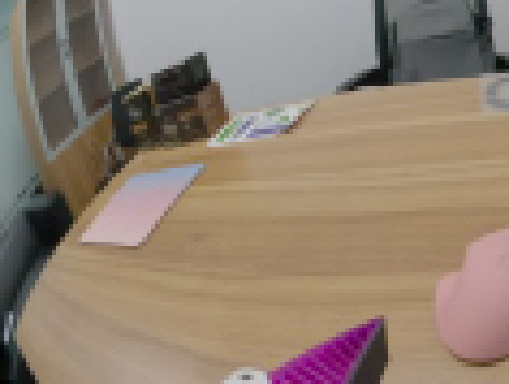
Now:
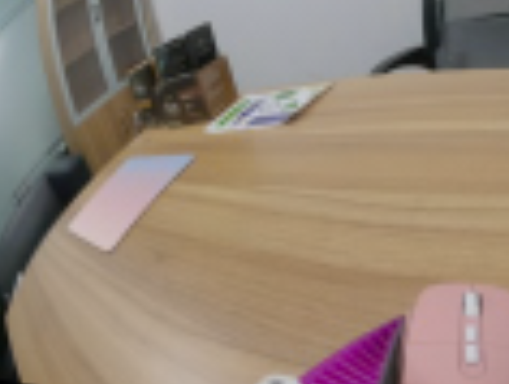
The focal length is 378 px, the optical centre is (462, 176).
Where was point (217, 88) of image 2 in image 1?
[212, 109]
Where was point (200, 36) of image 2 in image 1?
[198, 63]
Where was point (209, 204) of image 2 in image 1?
[234, 195]
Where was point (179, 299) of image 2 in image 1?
[227, 260]
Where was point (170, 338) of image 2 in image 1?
[226, 286]
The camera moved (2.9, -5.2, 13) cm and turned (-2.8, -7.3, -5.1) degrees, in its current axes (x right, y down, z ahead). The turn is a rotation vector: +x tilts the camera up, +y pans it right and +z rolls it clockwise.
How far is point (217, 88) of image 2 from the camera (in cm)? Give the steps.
Match in image 1: (212, 109)
Lens distortion: too large to triangulate
Depth by eye ≈ 56.2 cm
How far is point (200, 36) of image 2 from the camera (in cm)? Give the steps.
Match in image 1: (198, 63)
Lens distortion: too large to triangulate
Depth by eye ≈ 50.5 cm
